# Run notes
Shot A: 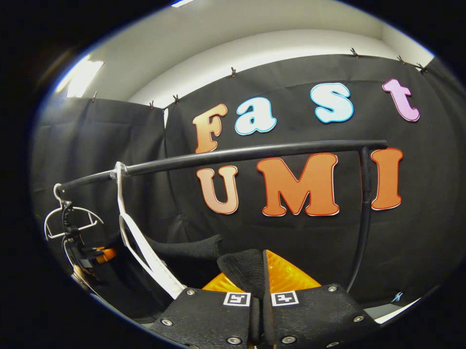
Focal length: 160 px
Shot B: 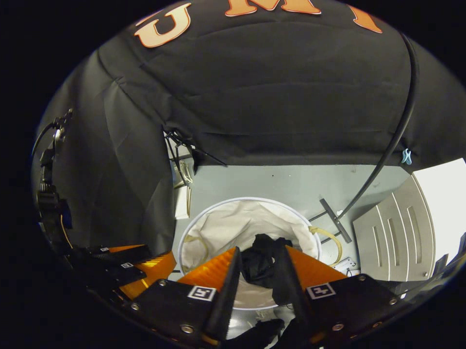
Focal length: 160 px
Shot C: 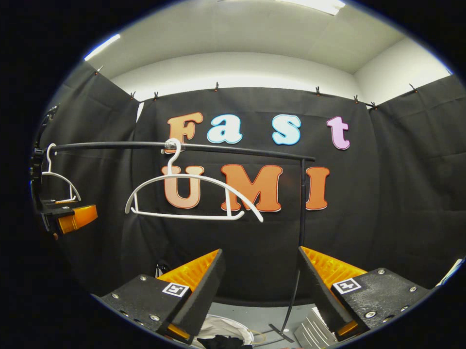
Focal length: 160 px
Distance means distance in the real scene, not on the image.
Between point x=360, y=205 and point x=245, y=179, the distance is 0.867 m.
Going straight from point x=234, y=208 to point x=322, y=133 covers 0.842 m.
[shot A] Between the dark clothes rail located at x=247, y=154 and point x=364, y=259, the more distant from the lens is point x=364, y=259.
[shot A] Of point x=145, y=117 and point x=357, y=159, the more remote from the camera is point x=145, y=117.
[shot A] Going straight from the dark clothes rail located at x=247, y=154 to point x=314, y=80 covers 0.767 m.
